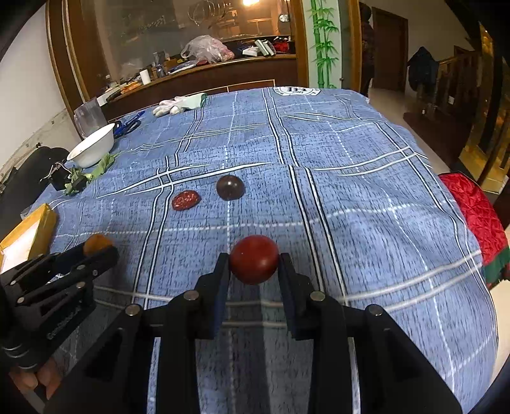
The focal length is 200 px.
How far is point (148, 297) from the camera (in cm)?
13.5
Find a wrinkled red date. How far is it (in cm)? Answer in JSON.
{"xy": [186, 200], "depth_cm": 19.5}
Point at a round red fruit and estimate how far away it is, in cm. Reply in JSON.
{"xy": [254, 264], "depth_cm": 10.3}
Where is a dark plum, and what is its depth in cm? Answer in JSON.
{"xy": [229, 187], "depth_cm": 18.9}
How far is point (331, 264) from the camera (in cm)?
13.6
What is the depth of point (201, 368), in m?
0.10
